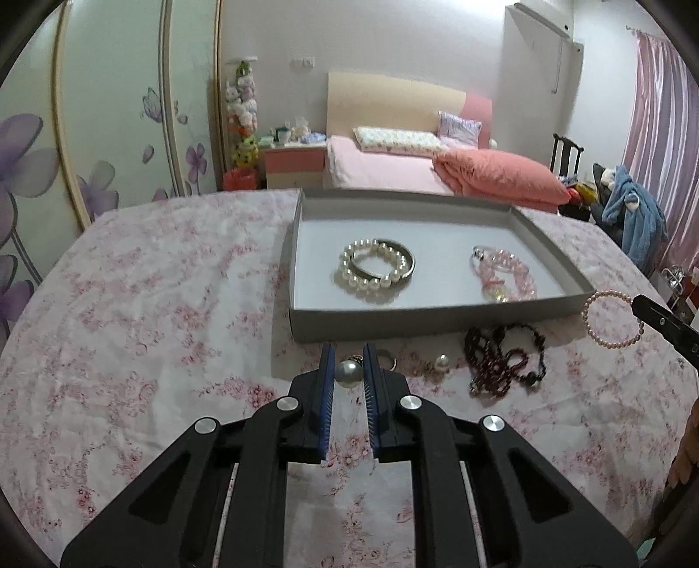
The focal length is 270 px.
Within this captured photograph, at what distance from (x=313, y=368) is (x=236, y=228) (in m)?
0.21

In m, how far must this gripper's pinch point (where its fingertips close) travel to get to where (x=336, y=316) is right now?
0.05

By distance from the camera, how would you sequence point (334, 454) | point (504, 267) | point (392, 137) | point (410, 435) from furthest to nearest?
point (392, 137)
point (504, 267)
point (334, 454)
point (410, 435)

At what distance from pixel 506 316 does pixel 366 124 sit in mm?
2108

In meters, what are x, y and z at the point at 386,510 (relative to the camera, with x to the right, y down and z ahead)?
(0.020, 0.123, 0.107)

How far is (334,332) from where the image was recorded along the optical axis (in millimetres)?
186

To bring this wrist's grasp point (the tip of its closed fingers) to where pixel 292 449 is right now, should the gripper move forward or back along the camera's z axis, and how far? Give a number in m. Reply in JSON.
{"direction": "back", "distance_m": 0.071}

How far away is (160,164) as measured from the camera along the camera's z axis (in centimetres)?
104.0

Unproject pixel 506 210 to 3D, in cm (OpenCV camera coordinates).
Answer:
(24.8, -11.5, 36.2)

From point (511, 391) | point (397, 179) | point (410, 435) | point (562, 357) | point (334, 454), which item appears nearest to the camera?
point (410, 435)

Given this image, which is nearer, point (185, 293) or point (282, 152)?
point (185, 293)

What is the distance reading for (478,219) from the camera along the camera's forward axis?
356 mm

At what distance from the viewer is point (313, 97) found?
5.681ft

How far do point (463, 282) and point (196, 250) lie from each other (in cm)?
28.9

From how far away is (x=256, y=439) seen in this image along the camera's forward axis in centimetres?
5.7

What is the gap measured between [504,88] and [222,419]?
2.90m

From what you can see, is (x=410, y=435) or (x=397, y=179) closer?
(x=410, y=435)

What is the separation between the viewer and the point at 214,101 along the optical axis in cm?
151.1

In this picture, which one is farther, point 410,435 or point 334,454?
point 334,454

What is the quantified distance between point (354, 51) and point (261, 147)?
106.8 cm

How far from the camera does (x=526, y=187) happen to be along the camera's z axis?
1065mm

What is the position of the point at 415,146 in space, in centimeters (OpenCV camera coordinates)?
(45.6, -93.8, 163.7)

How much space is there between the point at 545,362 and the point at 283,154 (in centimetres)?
193.9

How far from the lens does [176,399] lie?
143mm

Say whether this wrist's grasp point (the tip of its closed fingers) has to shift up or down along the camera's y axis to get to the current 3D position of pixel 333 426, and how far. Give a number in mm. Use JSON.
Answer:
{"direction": "down", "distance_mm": 51}

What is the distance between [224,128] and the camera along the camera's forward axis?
1682 mm

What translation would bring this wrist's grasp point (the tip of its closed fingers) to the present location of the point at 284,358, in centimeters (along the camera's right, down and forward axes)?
(-4.5, 1.7, 5.0)
